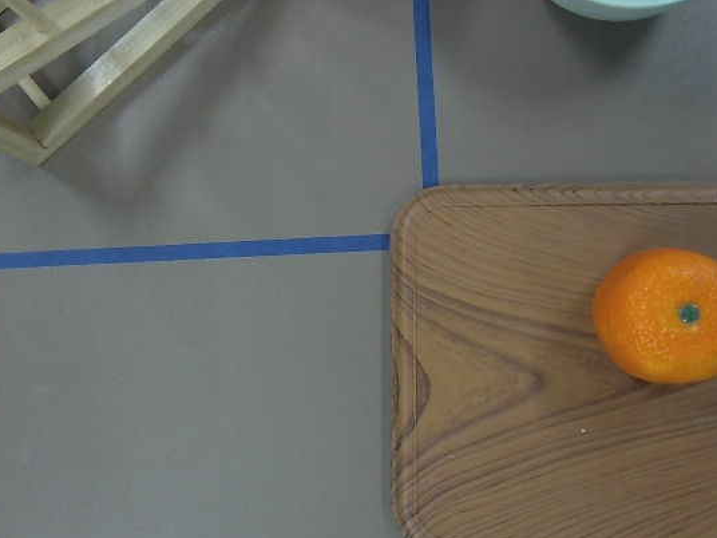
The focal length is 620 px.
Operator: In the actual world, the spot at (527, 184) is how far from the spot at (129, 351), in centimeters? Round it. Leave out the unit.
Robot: 27
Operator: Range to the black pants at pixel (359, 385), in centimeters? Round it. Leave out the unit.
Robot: not found
